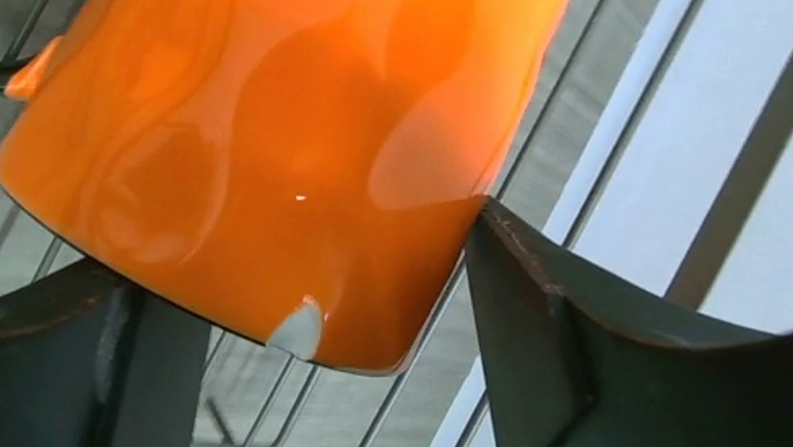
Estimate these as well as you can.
How far from the tips of my gripper is the orange mug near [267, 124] (mm)?
Answer:
roughly 61 mm
